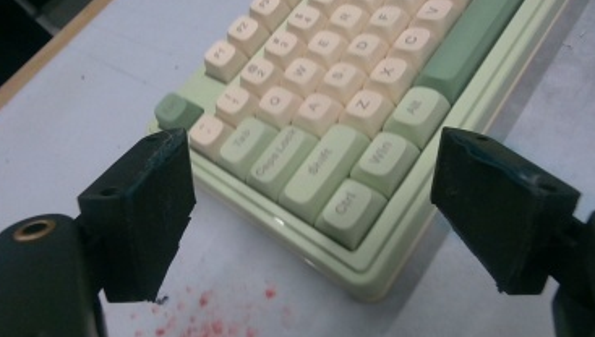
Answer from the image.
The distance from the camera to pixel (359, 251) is 4.8 in.
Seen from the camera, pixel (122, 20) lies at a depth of 13.0 in.
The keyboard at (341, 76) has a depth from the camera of 6.1 in.
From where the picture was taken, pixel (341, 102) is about 6.0 in away.
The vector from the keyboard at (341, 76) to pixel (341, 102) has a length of 0.5 in.
